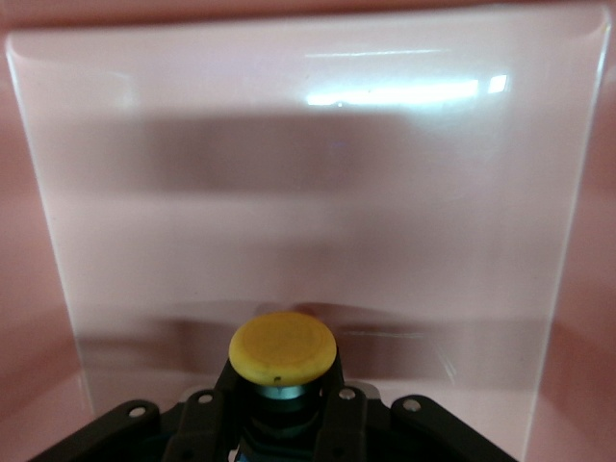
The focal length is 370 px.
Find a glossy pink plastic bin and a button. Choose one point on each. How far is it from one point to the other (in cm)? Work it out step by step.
Glossy pink plastic bin: at (308, 173), depth: about 14.6 cm
Button: at (283, 348), depth: about 13.7 cm
Gap across the image: about 6.7 cm
Depth gap = 14.6 - 13.7 = 0.9 cm
Distance = sqrt(gap across the image^2 + depth gap^2) = sqrt(6.7^2 + 0.9^2) = 6.8 cm
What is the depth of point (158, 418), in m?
0.11
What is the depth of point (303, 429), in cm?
13.0
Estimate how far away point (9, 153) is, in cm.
14.6
